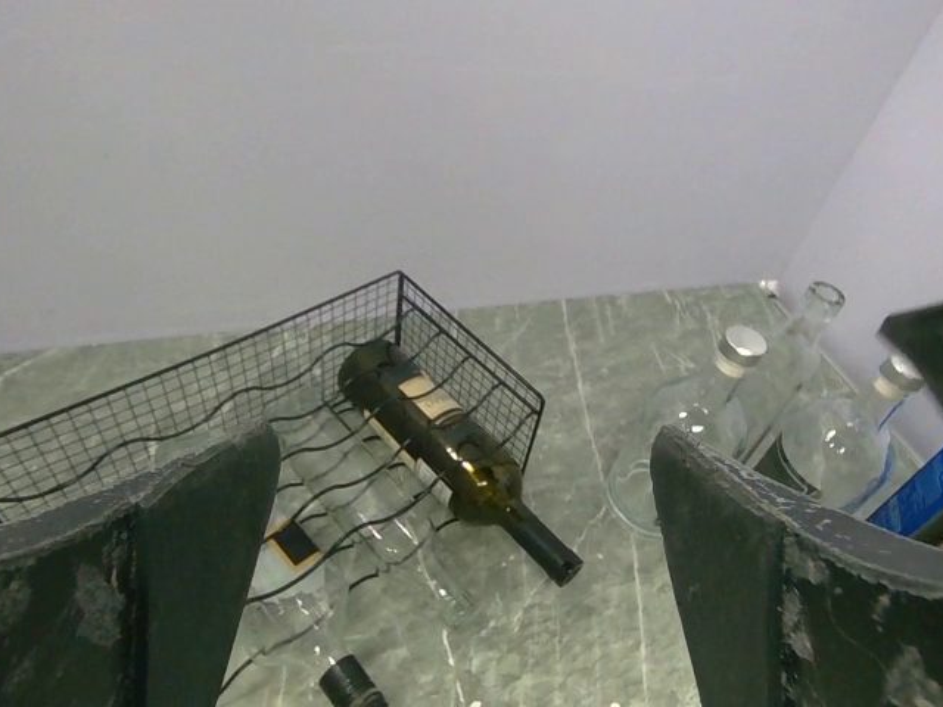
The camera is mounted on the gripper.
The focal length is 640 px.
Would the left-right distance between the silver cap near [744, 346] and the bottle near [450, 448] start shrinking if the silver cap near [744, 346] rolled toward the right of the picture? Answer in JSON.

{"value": "no"}

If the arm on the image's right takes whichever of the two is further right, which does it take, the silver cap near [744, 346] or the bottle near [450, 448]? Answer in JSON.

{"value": "the silver cap"}

